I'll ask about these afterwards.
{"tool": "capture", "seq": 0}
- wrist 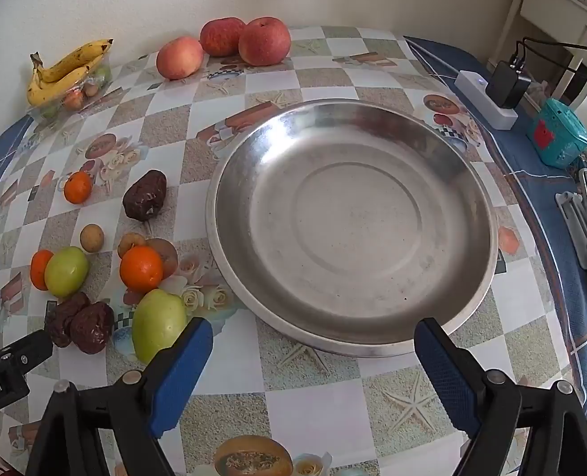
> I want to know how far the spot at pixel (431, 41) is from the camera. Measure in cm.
42.2 cm.
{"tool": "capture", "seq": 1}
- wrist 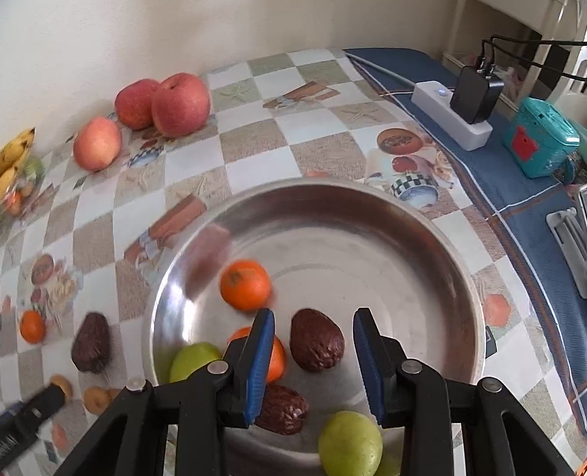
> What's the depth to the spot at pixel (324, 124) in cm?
28.0 cm.
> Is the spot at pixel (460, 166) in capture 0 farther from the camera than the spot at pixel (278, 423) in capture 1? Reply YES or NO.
YES.
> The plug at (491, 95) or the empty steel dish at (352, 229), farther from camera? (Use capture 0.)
The plug.
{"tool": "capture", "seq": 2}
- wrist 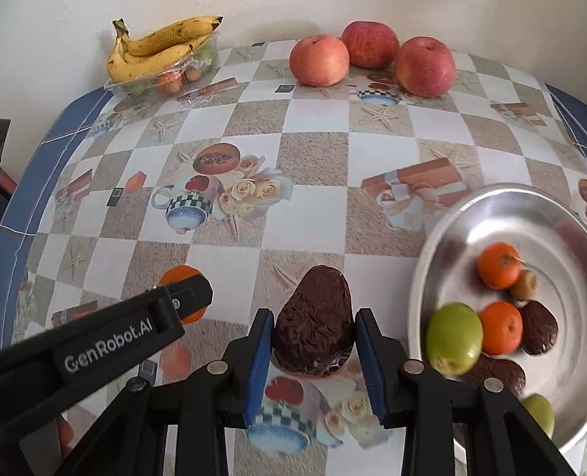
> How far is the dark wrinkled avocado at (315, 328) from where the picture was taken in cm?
11.1 cm.
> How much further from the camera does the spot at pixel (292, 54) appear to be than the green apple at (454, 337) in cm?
13.8 cm.
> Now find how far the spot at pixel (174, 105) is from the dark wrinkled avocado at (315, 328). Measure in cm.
36.4 cm.
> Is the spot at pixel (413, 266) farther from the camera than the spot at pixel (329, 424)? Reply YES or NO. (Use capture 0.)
YES.
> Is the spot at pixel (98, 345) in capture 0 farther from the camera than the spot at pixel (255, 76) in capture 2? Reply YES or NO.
NO.
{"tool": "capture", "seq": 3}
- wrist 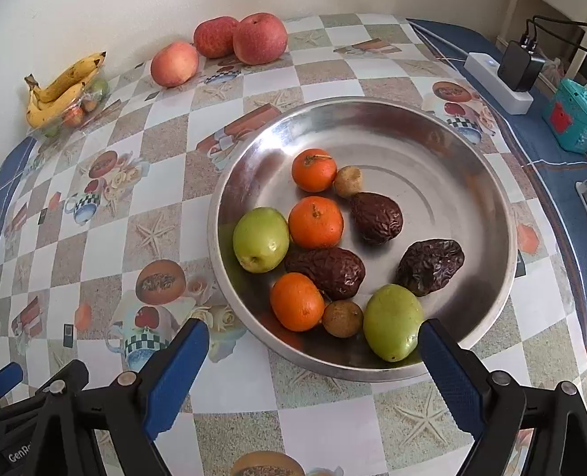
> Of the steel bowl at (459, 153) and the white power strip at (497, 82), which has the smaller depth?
The steel bowl.
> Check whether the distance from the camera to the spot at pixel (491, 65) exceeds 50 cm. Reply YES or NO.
NO.
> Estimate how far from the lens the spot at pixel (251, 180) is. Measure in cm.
22.2 cm.
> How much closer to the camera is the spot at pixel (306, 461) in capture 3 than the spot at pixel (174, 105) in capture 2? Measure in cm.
19.0 cm.
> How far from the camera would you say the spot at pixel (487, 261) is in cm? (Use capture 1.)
19.9 cm.
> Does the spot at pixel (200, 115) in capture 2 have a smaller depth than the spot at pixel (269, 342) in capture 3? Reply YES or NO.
NO.
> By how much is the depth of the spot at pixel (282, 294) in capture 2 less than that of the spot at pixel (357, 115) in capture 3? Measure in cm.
3.2 cm.
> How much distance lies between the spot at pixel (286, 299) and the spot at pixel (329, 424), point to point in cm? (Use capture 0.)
9.3 cm.
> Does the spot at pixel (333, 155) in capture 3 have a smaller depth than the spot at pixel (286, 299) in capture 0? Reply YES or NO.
NO.
